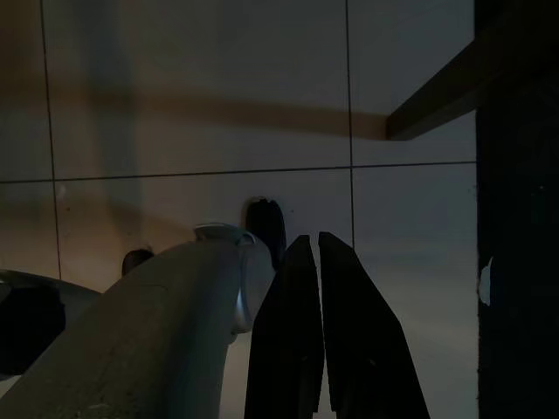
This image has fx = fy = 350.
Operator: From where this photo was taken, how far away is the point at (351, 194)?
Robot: 25.6 inches
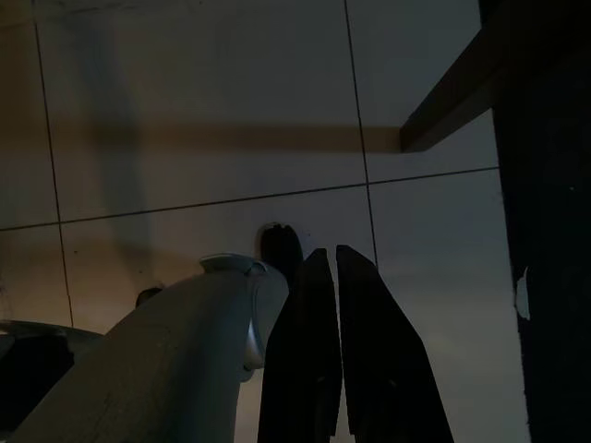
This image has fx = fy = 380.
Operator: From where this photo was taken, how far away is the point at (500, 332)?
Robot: 25.4 inches
